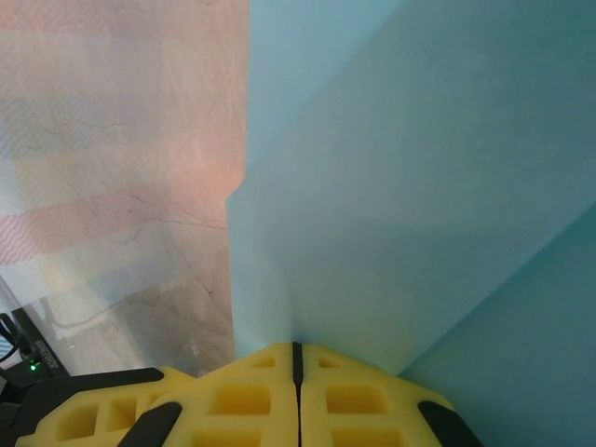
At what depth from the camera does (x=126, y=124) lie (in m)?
0.121

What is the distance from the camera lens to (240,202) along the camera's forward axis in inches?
3.65

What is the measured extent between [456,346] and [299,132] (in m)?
0.050

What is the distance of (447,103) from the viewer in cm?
5.3

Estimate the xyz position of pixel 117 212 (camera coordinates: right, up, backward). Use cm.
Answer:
(-7.1, 0.5, -14.8)

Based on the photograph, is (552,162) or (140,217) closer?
(552,162)

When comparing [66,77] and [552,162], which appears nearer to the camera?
[552,162]

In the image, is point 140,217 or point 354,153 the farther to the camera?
point 140,217

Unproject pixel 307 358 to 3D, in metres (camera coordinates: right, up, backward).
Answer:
(0.003, -0.029, -0.079)

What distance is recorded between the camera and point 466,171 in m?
0.055

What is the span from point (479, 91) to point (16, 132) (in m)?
0.253

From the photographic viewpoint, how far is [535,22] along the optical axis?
44 millimetres

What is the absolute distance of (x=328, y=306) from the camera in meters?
0.082

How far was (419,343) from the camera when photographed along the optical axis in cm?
6.9

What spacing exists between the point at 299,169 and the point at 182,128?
4.2 centimetres

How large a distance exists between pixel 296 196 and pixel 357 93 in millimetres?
25

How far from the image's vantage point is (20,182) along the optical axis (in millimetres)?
245

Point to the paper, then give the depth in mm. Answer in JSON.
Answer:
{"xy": [419, 186], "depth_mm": 60}
